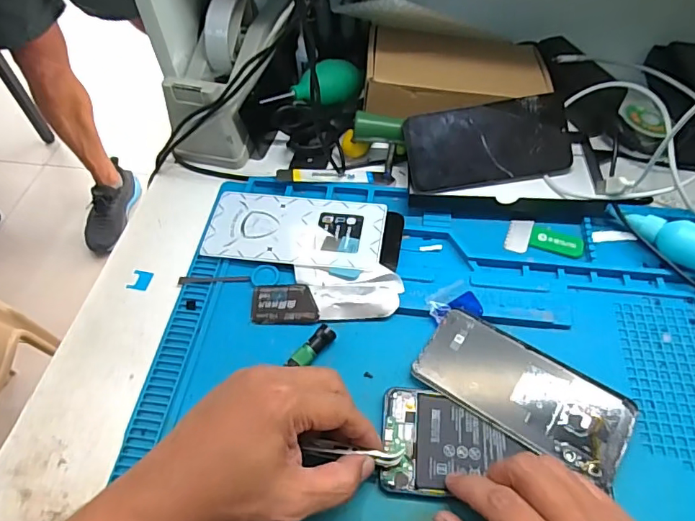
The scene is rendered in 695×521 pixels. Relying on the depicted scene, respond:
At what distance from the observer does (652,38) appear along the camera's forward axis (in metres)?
0.572

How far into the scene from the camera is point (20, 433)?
0.366 meters

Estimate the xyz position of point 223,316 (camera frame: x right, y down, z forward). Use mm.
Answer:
(-103, 47, 411)

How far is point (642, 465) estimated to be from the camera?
0.335m

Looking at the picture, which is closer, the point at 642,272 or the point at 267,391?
the point at 267,391

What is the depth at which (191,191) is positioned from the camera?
0.496 meters

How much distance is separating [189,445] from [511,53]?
19.83 inches

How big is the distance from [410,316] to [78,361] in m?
0.270

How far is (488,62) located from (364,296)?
0.302m

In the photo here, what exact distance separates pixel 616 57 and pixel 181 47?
1.666ft

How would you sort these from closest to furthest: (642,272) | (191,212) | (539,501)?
(539,501), (642,272), (191,212)

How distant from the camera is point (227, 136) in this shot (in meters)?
0.487

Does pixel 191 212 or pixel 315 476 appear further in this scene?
pixel 191 212

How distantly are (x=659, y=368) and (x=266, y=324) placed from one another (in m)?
0.308

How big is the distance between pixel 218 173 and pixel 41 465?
0.995 ft

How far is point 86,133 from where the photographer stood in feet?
4.150

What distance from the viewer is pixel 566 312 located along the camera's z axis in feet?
1.304

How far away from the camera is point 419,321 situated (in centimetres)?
40.0

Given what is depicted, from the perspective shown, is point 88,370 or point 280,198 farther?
point 280,198

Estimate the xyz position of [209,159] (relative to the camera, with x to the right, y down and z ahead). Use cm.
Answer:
(-14.5, -10.6, 51.8)

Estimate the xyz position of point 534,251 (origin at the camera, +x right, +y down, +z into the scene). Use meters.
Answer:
(0.167, -0.008, 0.440)

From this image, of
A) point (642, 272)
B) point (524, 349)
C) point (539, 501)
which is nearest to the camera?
point (539, 501)

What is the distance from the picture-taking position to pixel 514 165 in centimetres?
47.2
